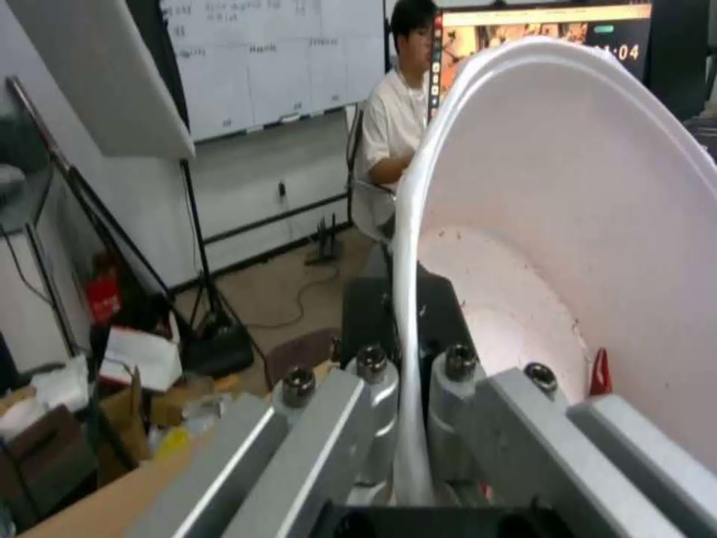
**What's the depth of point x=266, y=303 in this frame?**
around 2.55 meters

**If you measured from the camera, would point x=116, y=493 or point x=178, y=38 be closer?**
point x=116, y=493

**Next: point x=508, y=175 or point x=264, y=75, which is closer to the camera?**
point x=508, y=175

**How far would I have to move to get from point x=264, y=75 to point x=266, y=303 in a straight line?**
around 1.19 meters

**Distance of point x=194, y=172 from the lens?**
around 2.57 meters

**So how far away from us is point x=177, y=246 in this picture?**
around 2.67 meters

